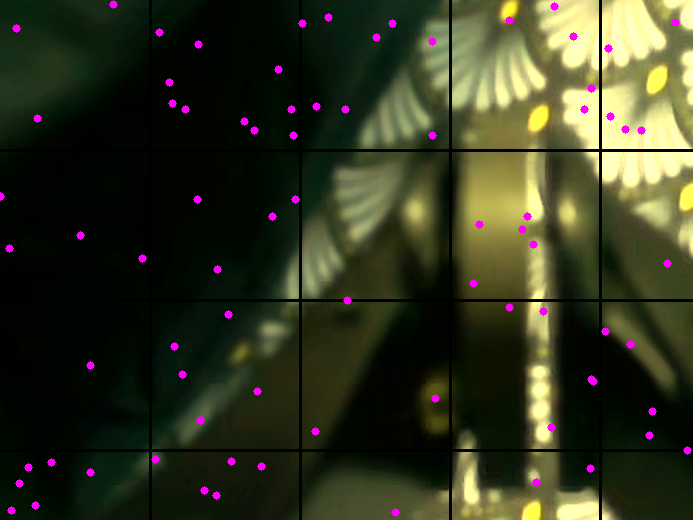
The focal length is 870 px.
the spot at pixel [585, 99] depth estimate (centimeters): 19
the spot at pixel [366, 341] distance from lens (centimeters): 8
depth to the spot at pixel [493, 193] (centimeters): 9
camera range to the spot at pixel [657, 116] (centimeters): 19
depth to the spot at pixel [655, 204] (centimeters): 19
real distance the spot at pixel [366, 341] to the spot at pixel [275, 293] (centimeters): 12
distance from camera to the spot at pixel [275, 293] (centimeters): 20
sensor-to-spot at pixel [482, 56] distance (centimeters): 20
